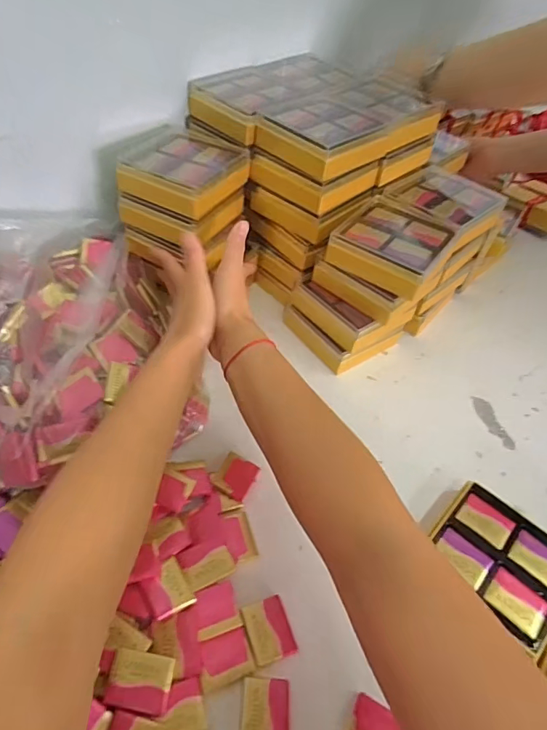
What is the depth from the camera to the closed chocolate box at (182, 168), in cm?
47.4
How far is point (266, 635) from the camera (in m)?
0.333
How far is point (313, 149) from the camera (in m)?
0.453
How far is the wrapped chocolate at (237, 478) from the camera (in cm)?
40.5
